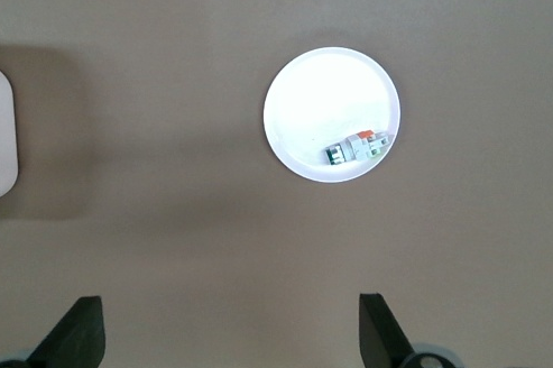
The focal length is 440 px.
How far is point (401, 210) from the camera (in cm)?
62.9
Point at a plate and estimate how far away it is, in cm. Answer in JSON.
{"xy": [331, 94], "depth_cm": 60.3}
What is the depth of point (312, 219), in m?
0.638
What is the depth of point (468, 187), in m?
0.618
